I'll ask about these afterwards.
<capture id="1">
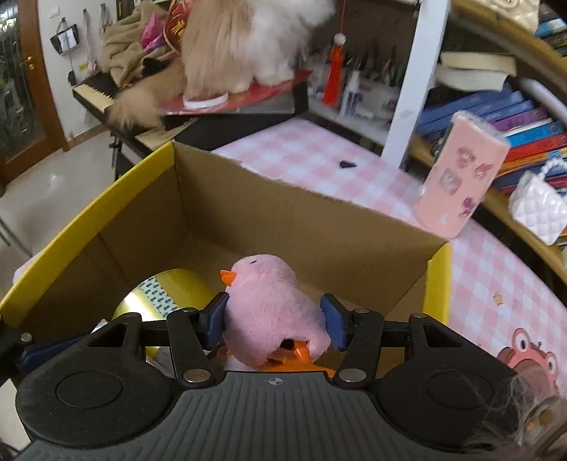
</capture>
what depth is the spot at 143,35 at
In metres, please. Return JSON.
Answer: {"estimate_m": 0.630}
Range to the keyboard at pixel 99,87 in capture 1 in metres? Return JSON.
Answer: {"estimate_m": 0.650}
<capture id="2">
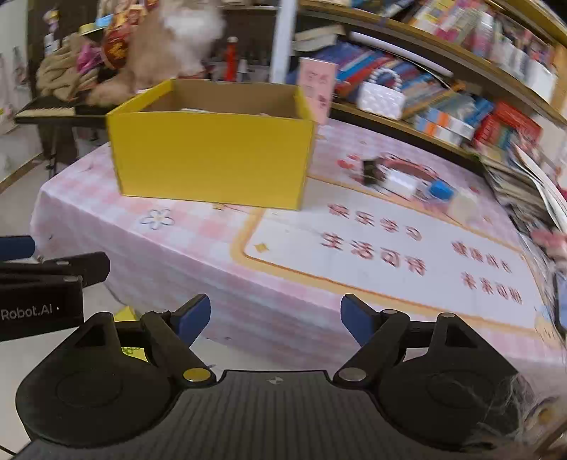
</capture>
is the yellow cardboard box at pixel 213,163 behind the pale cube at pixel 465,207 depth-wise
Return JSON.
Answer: {"estimate": false}
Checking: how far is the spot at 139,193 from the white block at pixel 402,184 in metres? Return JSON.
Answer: {"estimate_m": 0.389}
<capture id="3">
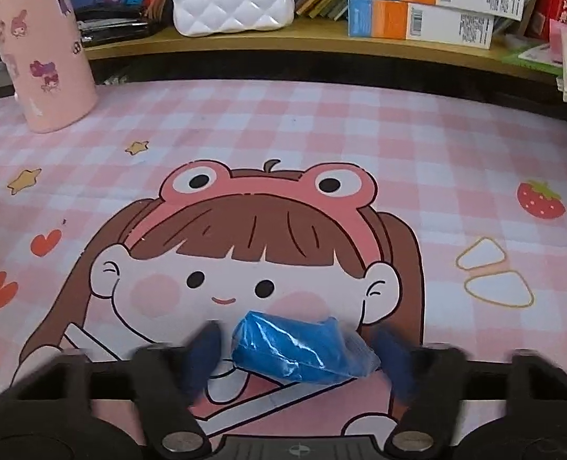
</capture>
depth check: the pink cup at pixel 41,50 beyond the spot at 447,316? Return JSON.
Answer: {"estimate": true}
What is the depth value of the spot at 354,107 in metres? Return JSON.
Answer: {"estimate_m": 0.316}
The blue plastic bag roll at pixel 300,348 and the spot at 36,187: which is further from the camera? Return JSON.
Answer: {"estimate": "spot at 36,187"}
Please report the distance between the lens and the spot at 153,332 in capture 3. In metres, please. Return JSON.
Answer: {"estimate_m": 0.178}
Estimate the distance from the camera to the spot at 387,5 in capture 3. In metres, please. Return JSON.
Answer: {"estimate_m": 0.314}
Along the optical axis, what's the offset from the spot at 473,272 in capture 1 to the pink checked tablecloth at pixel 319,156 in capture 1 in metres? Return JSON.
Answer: {"estimate_m": 0.134}
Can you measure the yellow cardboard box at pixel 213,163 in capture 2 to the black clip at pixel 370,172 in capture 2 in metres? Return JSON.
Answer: {"estimate_m": 0.244}
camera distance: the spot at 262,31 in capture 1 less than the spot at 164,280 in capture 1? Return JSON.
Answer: {"estimate": false}
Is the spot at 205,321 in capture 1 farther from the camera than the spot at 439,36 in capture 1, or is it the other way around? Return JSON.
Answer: {"estimate": "spot at 439,36 in capture 1"}
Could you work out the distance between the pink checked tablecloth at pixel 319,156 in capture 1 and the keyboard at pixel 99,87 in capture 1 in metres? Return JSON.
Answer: {"estimate_m": 0.797}
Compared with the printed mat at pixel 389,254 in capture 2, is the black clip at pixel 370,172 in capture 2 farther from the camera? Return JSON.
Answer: {"estimate": true}
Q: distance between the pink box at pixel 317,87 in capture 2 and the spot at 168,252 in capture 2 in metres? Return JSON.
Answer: {"estimate_m": 0.497}
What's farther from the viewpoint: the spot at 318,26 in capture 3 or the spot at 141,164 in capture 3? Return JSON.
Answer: {"estimate": "spot at 318,26 in capture 3"}
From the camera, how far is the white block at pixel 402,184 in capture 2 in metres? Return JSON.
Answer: {"estimate_m": 0.386}
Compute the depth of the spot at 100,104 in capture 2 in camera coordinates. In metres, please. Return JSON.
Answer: {"estimate_m": 0.495}
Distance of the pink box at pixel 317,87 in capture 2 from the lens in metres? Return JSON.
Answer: {"estimate_m": 0.535}
